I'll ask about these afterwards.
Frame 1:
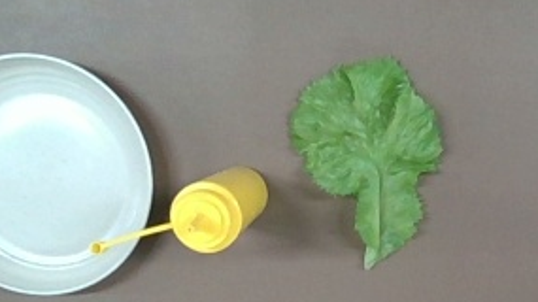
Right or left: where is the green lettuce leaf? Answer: right
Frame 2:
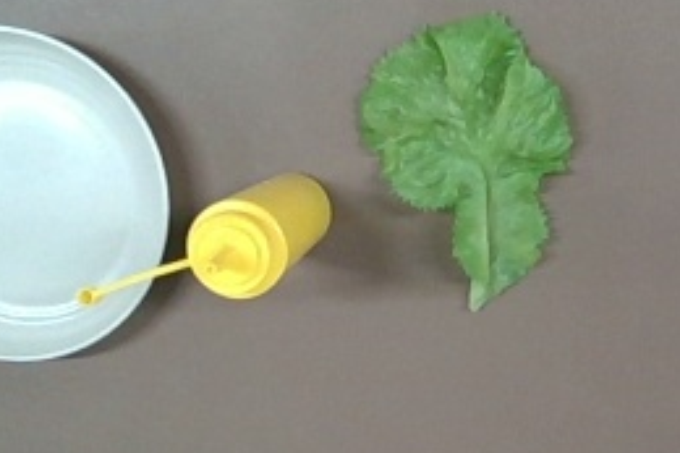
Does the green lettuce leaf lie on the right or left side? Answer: right
